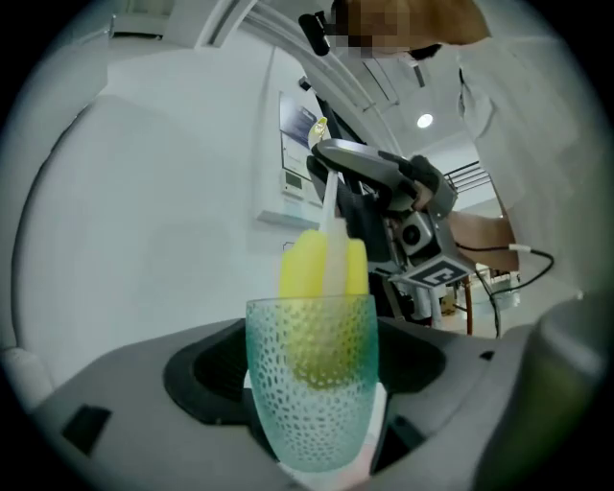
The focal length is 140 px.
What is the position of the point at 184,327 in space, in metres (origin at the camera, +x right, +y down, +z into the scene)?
(-0.236, 0.157, 0.202)

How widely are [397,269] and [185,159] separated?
49.0cm

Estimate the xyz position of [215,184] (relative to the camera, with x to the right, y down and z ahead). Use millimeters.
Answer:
(-241, -159, 321)

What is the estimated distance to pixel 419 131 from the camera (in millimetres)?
2787

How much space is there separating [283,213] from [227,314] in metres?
0.292

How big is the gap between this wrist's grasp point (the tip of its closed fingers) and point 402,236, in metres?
0.100

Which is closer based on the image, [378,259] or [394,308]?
[378,259]

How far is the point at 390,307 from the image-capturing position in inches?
20.17

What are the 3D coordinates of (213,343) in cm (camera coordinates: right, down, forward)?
(-5.2, 5.4, 6.2)

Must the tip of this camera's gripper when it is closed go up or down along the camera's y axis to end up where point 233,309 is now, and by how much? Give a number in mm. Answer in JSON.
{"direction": "down", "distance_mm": 88}

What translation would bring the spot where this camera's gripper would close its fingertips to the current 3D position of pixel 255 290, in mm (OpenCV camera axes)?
(-137, 57, 224)

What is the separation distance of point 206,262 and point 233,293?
3.60 inches

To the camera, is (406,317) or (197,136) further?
(406,317)

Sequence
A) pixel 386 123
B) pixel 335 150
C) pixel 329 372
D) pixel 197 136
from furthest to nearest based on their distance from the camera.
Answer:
pixel 386 123 > pixel 197 136 > pixel 335 150 > pixel 329 372

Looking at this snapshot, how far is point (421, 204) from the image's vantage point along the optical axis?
115mm

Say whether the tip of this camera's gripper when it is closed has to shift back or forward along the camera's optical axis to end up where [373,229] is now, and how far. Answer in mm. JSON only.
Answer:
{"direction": "forward", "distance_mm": 27}

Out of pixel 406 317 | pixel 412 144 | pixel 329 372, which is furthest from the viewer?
pixel 412 144

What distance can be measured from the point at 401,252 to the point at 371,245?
3.3 cm

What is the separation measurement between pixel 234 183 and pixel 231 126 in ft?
0.848

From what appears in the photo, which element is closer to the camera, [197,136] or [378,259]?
[378,259]

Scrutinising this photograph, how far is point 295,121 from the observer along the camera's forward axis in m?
0.599

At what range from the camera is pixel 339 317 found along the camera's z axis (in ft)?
0.248

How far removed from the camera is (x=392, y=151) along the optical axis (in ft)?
11.863

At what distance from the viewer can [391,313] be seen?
0.500 m

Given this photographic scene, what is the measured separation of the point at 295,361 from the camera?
6.8 cm

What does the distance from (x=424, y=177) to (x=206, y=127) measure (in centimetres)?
57.2

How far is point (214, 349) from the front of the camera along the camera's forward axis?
6.0cm
